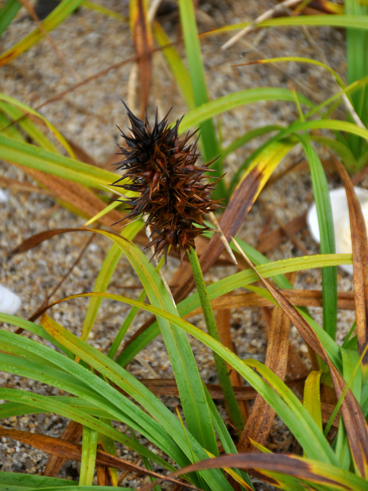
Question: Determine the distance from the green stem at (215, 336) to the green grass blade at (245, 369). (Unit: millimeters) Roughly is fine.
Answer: 23

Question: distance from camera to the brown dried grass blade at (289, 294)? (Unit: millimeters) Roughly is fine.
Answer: 219

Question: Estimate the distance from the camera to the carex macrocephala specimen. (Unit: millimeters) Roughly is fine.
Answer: 151

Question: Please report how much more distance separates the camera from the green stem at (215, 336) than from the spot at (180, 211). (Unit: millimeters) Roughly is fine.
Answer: 42

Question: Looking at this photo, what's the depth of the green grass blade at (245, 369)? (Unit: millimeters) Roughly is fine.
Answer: 177

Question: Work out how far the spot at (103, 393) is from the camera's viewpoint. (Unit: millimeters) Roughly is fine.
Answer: 188

